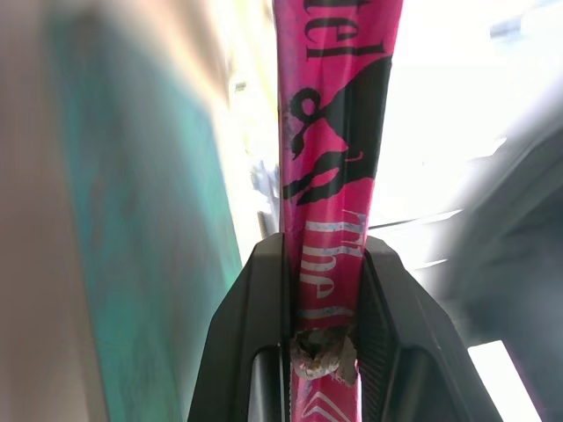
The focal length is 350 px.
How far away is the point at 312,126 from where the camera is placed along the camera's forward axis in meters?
0.063

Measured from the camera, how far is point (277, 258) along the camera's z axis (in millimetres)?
76

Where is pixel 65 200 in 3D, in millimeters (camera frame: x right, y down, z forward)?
(-90, -5, 143)

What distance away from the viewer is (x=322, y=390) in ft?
0.265

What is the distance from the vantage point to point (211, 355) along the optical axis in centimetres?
6.0

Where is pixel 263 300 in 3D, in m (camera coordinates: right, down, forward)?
(-0.003, 0.017, 0.066)

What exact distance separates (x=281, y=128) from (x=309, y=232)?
2.1 centimetres

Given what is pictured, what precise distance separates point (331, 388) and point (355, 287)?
0.027 meters

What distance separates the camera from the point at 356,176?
65 millimetres

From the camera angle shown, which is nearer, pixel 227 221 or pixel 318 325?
pixel 318 325

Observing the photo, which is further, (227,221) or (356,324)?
(227,221)

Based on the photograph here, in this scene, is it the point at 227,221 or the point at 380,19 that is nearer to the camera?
the point at 380,19

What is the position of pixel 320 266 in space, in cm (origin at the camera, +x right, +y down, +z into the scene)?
(0.8, 1.1, 7.1)

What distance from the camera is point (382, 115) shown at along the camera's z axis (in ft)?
0.203

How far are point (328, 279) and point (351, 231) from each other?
1.1cm

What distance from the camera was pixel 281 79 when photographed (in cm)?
6.3

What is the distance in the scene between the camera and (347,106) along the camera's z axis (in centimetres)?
6.1

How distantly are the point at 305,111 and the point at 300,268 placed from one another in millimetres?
32

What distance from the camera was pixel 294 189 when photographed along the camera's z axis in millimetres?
68

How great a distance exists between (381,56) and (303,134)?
1.9 centimetres
